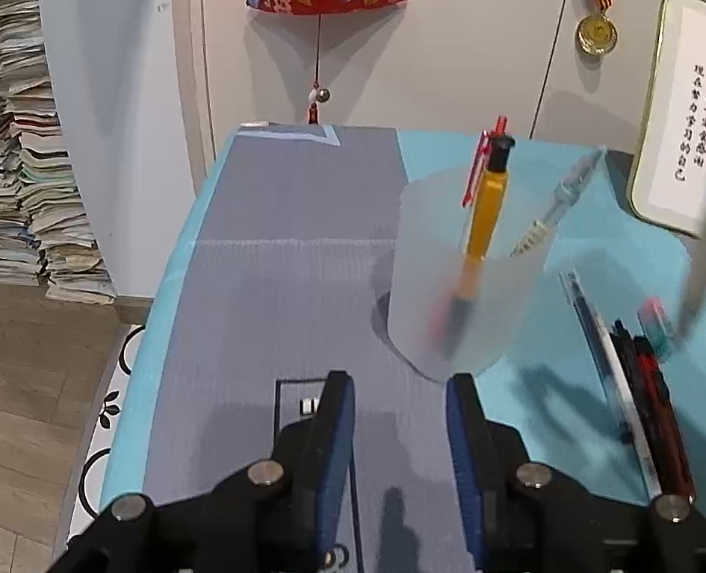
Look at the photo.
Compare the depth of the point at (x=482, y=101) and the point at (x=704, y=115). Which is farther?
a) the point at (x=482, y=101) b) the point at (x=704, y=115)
a

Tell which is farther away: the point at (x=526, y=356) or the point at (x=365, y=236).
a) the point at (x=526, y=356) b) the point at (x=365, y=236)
b

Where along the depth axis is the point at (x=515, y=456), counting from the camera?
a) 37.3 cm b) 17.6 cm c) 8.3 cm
c

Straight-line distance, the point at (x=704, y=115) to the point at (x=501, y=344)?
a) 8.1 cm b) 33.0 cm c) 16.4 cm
b

